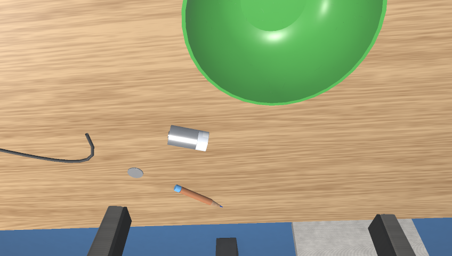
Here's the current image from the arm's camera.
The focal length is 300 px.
The sideways correction needed to align the end effector with the pen at (195, 196) is 0.063 metres left.
To be in line with the battery at (188, 138), the fingertips should slide 0.062 metres left.
Counting only the direction the gripper points, the bowl at (279, 45) is ahead of the jaw tips by 0.218 metres.
From the end effector fingertips to the coin at (135, 172) it is 0.372 metres.
